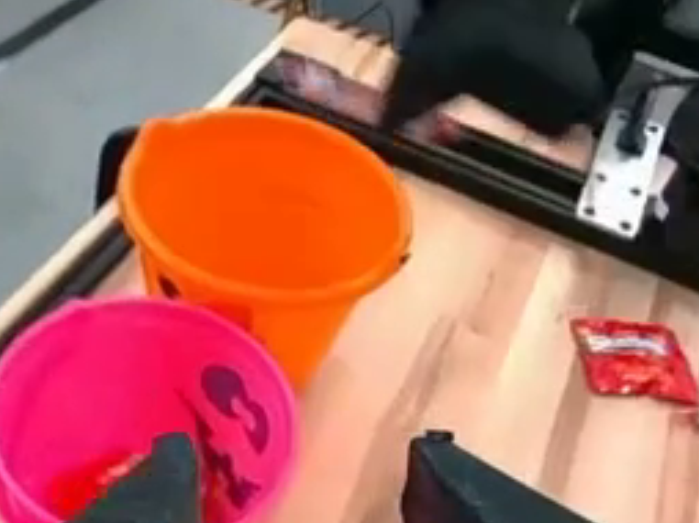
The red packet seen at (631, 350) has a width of 85 mm.
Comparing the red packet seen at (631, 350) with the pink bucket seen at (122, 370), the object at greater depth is the red packet.
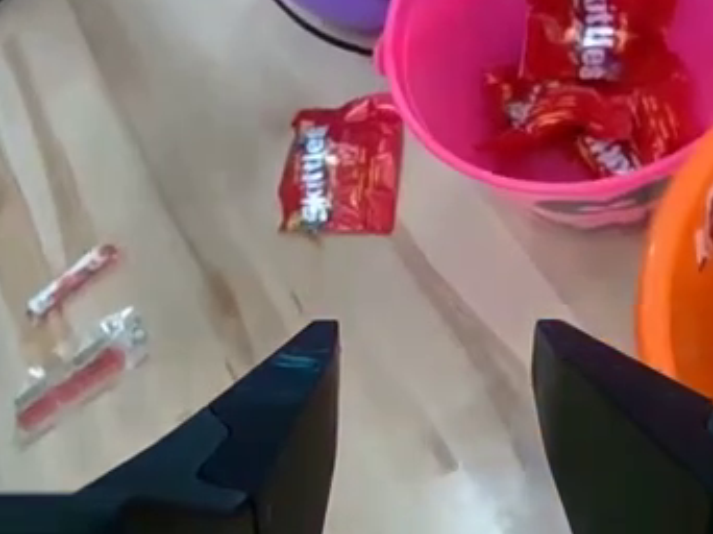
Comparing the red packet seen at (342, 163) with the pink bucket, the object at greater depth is the red packet.
